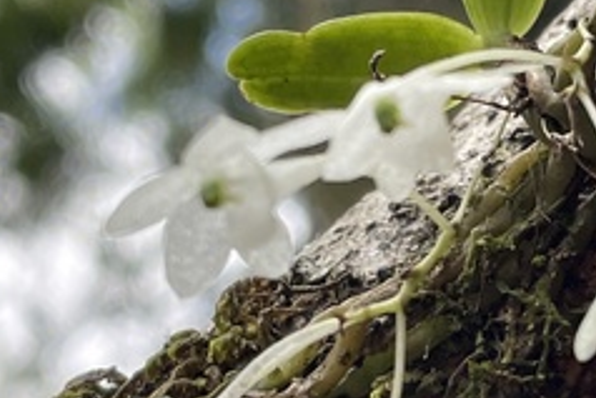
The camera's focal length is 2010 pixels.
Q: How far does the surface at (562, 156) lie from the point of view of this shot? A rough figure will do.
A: 16 cm
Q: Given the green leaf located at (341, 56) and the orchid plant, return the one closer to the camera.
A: The orchid plant
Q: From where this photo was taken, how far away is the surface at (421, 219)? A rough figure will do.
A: 18 cm
